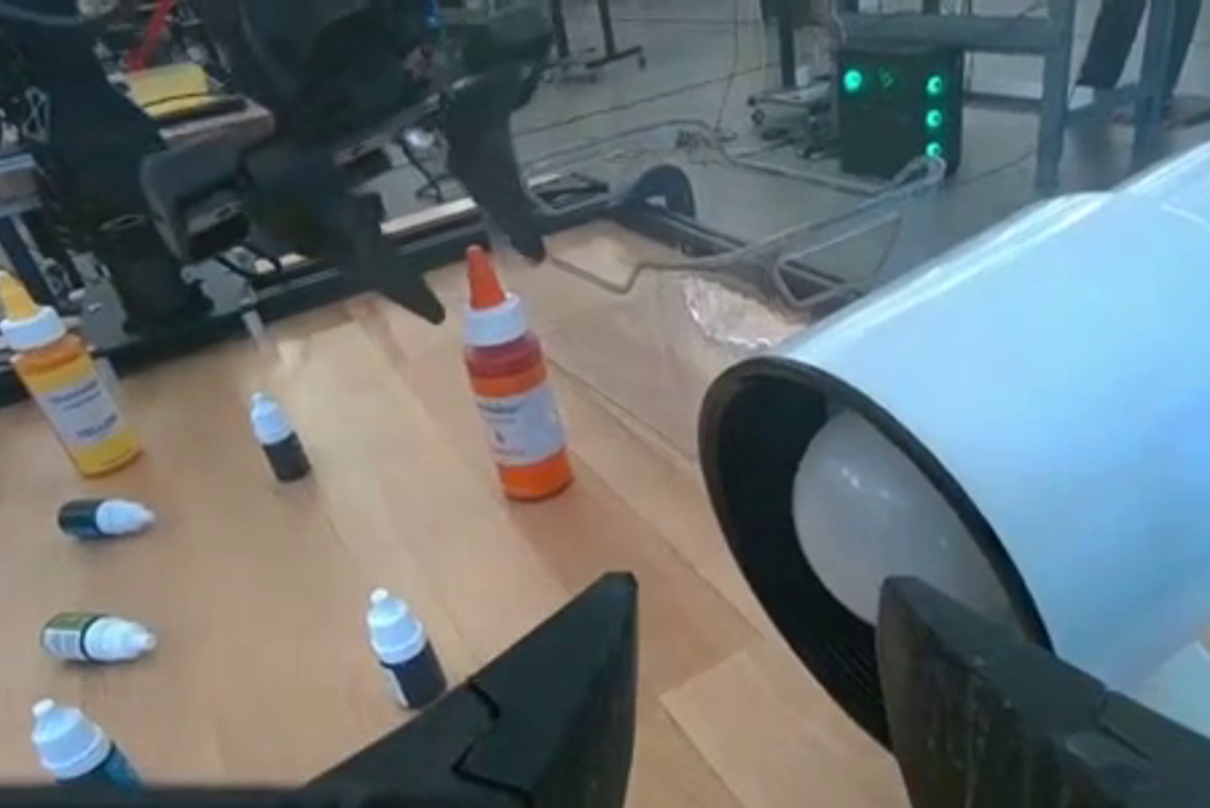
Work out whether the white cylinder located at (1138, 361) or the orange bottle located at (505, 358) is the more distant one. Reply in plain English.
Seen from the camera, of the white cylinder located at (1138, 361) and the orange bottle located at (505, 358) the further one is the orange bottle.
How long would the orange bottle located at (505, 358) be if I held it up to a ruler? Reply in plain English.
In real life, the orange bottle located at (505, 358) is about 117 millimeters long.
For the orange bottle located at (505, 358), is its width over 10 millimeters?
Yes.
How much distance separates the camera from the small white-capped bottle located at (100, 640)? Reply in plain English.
The small white-capped bottle located at (100, 640) appears at a camera distance of 348 millimeters.
